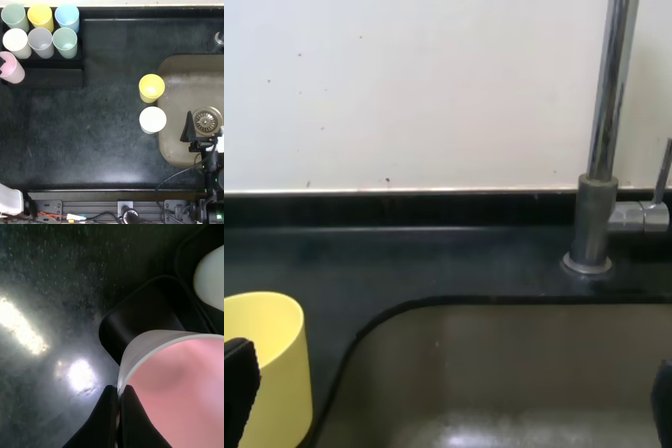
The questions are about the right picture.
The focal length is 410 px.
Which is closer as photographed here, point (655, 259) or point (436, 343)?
point (436, 343)

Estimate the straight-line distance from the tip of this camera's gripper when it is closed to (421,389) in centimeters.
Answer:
28.6

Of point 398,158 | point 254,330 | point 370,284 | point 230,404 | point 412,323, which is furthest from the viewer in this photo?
point 398,158

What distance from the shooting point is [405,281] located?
1.419 ft

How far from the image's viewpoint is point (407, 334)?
38.1 cm

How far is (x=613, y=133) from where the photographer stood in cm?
38.5

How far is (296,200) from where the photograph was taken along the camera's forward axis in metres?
0.55

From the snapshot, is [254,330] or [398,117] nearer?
[254,330]

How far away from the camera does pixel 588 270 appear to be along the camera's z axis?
435 millimetres

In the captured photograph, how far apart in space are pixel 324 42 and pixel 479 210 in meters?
0.28

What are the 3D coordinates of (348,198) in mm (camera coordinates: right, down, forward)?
(-130, -34, 542)

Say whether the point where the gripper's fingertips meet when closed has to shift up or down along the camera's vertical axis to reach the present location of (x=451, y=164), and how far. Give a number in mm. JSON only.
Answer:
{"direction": "up", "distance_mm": 108}

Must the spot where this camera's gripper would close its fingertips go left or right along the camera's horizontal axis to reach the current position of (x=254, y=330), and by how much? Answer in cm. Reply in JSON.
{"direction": "left", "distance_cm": 13.0}

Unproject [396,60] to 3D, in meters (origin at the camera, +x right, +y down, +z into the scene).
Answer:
(-0.061, -0.193, 0.482)

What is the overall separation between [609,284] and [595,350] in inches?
2.71

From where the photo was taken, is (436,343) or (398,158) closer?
(436,343)

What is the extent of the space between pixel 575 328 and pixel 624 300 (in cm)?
5.6

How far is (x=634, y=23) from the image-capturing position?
1.150 ft

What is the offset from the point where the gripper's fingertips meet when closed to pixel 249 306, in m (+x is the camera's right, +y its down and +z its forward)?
(-0.131, 0.022, 0.166)

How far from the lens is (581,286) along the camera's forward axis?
0.41 m

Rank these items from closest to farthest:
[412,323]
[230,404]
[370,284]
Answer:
[230,404]
[412,323]
[370,284]

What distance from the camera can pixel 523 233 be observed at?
527 mm

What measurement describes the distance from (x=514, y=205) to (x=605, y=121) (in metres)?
0.18

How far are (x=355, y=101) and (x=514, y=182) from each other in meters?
0.23

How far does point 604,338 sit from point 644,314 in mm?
45

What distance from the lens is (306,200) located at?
546 mm

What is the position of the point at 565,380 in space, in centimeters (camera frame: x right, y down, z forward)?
(10.8, 14.3, 36.9)
